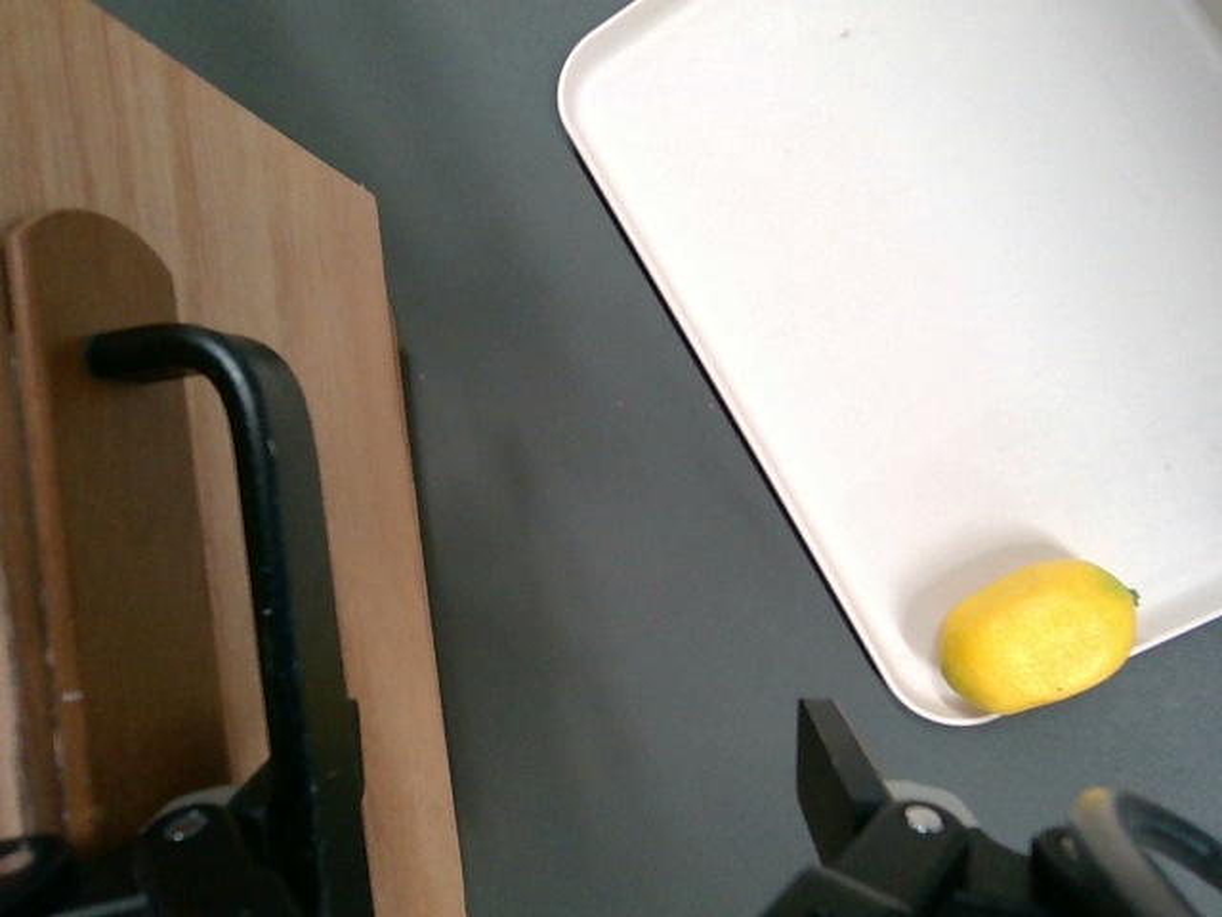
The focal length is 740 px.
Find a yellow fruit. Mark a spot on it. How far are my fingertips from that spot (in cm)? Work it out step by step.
Where the fingertips would meet: pixel (573, 712), depth: about 15.5 cm
Yellow fruit: pixel (1041, 635), depth: about 29.8 cm
Ahead = object depth - fingertip depth = 29.8 - 15.5 = 14.3 cm
Right of the fingertips: about 18.2 cm
Down from the fingertips: about 1.9 cm
Total distance = sqrt(ahead^2 + right^2 + down^2) = sqrt(14.3^2 + 18.2^2 + 1.9^2) = 23.2 cm
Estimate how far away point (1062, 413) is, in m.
0.335
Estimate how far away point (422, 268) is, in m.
0.403
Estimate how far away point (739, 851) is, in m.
0.375
